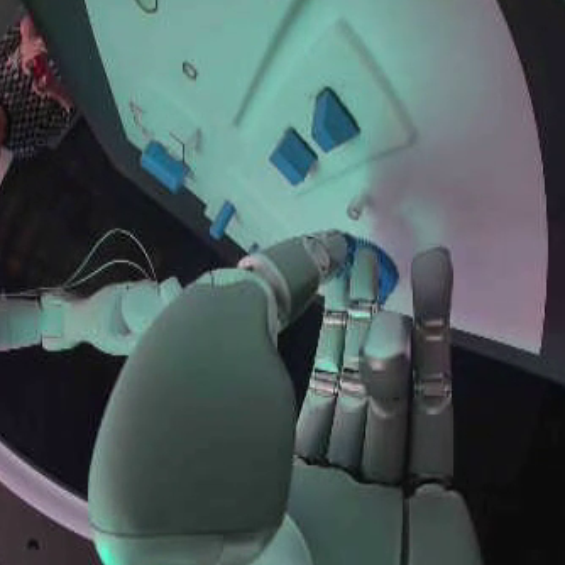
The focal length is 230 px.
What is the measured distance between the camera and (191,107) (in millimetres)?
160

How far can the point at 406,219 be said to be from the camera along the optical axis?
133 millimetres

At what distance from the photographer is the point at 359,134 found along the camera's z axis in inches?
4.03

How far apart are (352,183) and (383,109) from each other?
5.6 cm

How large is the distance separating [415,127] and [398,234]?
0.070 metres

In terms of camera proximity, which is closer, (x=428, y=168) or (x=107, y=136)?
(x=428, y=168)

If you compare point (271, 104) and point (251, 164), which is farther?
point (251, 164)

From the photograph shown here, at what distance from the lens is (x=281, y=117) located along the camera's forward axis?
5.01 inches

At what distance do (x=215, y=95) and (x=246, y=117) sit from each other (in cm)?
2.4

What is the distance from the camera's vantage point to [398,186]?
119 mm

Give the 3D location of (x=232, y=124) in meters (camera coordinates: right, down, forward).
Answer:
(-0.035, -0.092, 0.152)

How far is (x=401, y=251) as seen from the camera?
159 millimetres

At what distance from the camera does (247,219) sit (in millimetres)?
292

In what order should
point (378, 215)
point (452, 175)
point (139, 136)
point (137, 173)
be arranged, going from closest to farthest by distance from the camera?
point (452, 175) < point (378, 215) < point (139, 136) < point (137, 173)

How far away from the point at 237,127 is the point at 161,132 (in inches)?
3.55

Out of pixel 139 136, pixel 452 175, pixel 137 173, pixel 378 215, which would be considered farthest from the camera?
pixel 137 173

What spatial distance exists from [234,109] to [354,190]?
89 mm

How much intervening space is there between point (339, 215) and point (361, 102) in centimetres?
9.1

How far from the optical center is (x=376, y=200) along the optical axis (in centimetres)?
13.9

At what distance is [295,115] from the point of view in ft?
0.392

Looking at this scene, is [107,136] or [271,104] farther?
[107,136]

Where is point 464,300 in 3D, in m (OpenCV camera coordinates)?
(0.143, 0.006, 0.147)

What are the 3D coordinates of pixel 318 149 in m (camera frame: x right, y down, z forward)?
(0.021, -0.062, 0.126)
